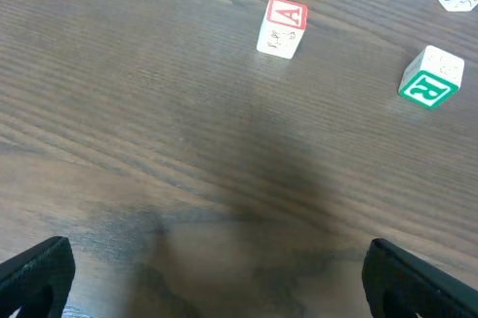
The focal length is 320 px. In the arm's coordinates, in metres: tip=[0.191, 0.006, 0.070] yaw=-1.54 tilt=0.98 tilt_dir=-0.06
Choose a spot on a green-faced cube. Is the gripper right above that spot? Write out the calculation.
Green-faced cube: at (433, 73)
Where the gripper would land: (191, 284)
Gap right in the picture ≈ 0.165 m
Gap up in the picture ≈ 0.139 m
Picture right, in the arm's axes = (cos(yaw), sin(yaw)) = (cos(-1.54), sin(-1.54)) = (0.031, -1.000)
Picture up, in the arm's axes = (-sin(yaw), cos(yaw)) = (1.000, 0.031)
Move = gap right × picture right + gap up × picture up = 0.165 × (0.031, -1.000) + 0.139 × (1.000, 0.031) = (0.144, -0.161) m
Target = tip + move = (0.191, 0.006) + (0.144, -0.161) = (0.335, -0.155) m
Distance to move = √(0.144² + (-0.161)²) = 0.216 m
Lined up (within 0.02 m)? 0.216 ≥ 0.02, so no
